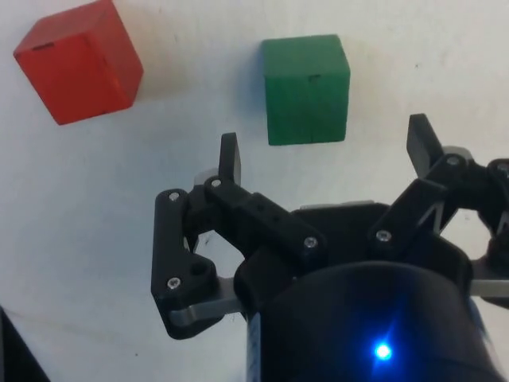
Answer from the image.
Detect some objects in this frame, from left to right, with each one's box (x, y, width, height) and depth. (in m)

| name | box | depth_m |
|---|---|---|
| red cube | [14, 0, 129, 125] | 0.267 |
| green cube | [262, 35, 89, 110] | 0.276 |

